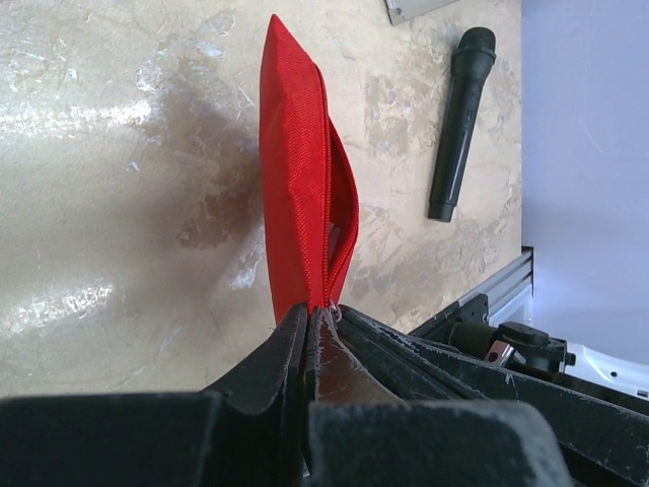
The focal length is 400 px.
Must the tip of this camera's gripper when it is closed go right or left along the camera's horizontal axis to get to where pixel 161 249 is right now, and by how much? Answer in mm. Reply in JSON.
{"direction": "left", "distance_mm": 107}

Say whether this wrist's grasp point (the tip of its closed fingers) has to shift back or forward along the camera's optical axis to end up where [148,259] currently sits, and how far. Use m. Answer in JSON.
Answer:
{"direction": "forward", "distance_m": 0.114}

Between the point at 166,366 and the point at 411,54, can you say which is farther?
the point at 411,54

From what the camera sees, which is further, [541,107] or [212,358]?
[541,107]

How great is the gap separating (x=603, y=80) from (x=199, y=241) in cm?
62.8

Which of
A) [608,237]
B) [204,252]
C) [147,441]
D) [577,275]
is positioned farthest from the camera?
[577,275]

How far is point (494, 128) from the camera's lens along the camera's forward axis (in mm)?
587

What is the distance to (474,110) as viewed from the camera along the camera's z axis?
47.1 cm

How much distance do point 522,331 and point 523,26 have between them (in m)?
0.491

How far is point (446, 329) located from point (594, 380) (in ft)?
0.573

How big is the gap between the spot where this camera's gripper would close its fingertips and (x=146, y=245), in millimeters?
162

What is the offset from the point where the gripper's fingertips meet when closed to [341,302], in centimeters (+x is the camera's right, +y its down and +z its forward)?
(1.8, 3.1, 24.6)

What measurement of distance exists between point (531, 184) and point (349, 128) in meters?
0.454

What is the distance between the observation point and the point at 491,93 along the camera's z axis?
0.570 m

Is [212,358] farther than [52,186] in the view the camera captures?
Yes

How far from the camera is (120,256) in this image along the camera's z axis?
25.0cm

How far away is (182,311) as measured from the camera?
282 mm

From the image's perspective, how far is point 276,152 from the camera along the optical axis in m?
0.179

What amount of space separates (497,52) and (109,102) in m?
0.539

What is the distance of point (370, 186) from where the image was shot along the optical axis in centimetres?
40.9

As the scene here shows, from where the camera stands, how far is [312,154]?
17.7 cm

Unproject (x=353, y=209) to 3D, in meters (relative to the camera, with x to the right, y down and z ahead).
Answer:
(0.011, -0.018, 0.195)

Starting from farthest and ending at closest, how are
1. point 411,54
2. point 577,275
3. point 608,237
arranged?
1. point 577,275
2. point 608,237
3. point 411,54

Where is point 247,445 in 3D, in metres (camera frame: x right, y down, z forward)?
(-0.010, 0.024, 0.048)

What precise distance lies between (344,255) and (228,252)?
0.484ft

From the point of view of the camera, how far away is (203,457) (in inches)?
1.31

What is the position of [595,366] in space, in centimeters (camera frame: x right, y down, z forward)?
(27.4, 12.4, 40.5)
